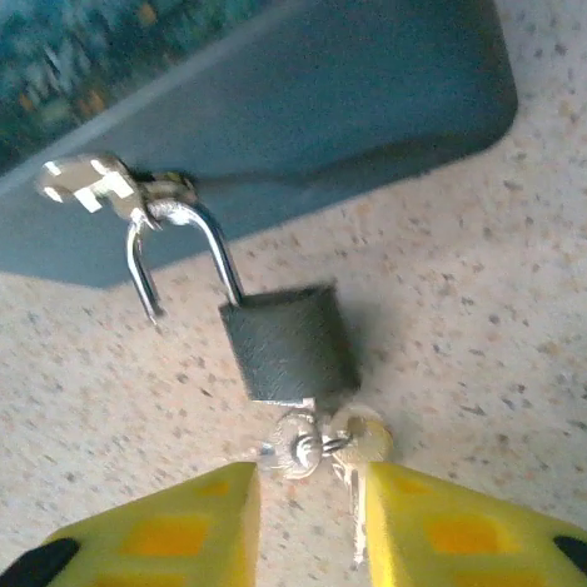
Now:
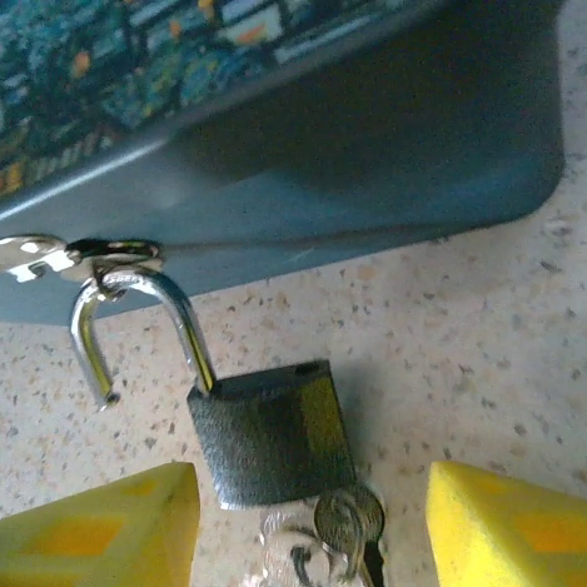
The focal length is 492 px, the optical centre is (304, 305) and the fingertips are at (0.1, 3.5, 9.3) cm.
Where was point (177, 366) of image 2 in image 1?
[204, 308]
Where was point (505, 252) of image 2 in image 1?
[477, 187]
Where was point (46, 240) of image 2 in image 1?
[113, 161]
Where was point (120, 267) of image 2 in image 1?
[163, 196]
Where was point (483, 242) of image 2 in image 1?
[458, 175]
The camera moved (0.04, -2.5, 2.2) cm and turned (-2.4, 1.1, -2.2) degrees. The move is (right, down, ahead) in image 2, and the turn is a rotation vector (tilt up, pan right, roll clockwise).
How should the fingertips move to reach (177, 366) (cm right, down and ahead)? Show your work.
Match in image 1: (204, 308)
Lens distortion: small
With the camera's turn undone = (204, 308) rotated by (2.4, -1.1, 2.2) degrees = (194, 283)
Disparity in y = 283 - 366 = -83 px
Pixels from centre = 283 - 305 = -22 px
Depth = (focal length * move down - pixels from centre * move ahead) / disparity = (492 * (-2.5) - (-22) * 2.2) / (-83) = (-1230 - (-48.4)) / (-83) = -1181.6 / (-83) = 14.2 cm
Right of the camera = (x - centre x) * depth / focal length = (177 - 304) * 14.2 / 492 = -3.7 cm
Down from the camera = (y - centre y) * depth / focal length = (366 - 305) * 14.2 / 492 = 1.8 cm
From the fingertips = (right, down, depth) - fingertips = (-3.7, 1.8, 14.2) - (0.1, 3.5, 9.3) = (-3.8, -1.7, 4.9) cm
If I closed now, would that point be between the fingertips? no
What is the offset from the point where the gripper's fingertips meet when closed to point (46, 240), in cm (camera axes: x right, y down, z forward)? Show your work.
Match in image 1: (113, 161)
Lens distortion: small
With the camera's turn undone = (113, 161) rotated by (2.4, -1.1, 2.2) degrees = (106, 130)
Disparity in y = 130 - 240 = -110 px
Pixels from centre = 130 - 305 = -175 px
Depth = (focal length * move down - pixels from centre * move ahead) / disparity = (492 * (-2.5) - (-175) * 2.2) / (-110) = (-1230 - (-385)) / (-110) = -845 / (-110) = 7.7 cm
Right of the camera = (x - centre x) * depth / focal length = (46 - 304) * 7.7 / 492 = -4.0 cm
Down from the camera = (y - centre y) * depth / focal length = (240 - 305) * 7.7 / 492 = -1.0 cm
From the fingertips = (right, down, depth) - fingertips = (-4.0, -1.0, 7.7) - (0.1, 3.5, 9.3) = (-4.1, -4.5, -1.6) cm
If I closed now, would that point be between the fingertips? no
